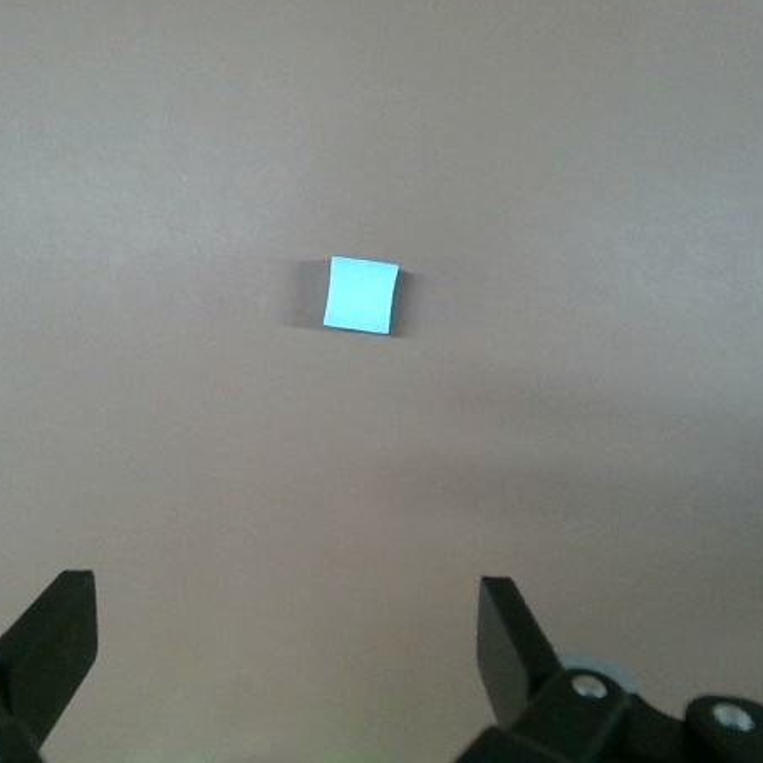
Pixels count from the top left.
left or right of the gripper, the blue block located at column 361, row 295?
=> Right.
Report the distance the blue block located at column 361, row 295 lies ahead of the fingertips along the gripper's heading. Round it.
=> 0.42 meters.
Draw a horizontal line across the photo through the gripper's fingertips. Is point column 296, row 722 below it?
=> Yes.
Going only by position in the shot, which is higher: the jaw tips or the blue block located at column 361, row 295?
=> The blue block located at column 361, row 295.
